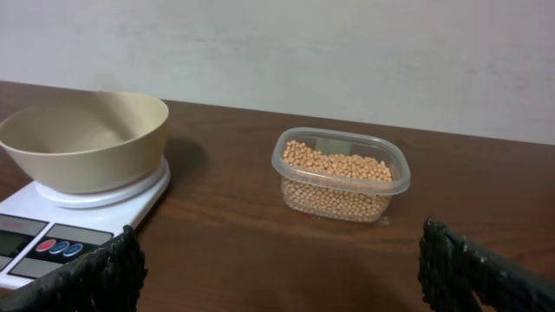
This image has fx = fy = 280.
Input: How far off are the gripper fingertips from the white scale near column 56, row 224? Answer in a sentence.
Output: It measures 29.6 cm.
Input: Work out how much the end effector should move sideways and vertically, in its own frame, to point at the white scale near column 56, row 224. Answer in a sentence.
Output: Move 22.5 cm left and 11.3 cm down.
